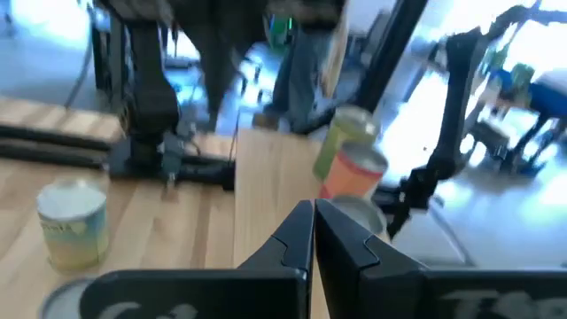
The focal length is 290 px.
[request] If the wrist camera were aimed at the yellow-green can at <72, 199>, which way should it pan to aim at the red-labelled can at <359, 167>, right or left?
A: left
B: right
[reply] B
[request] If the robot exchanged the positions of the yellow-green can at <72, 199> and the green-labelled can at <353, 127>, would the yellow-green can at <72, 199> appear on the right or left of the green-labelled can at <353, 127>?
A: left
B: right
[reply] B
